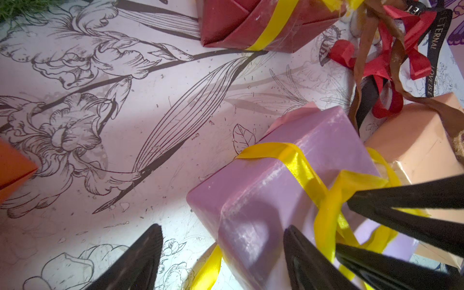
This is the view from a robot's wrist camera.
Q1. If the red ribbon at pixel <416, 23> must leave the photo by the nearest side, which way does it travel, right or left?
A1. Right

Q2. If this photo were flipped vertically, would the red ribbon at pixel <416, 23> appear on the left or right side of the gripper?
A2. Right

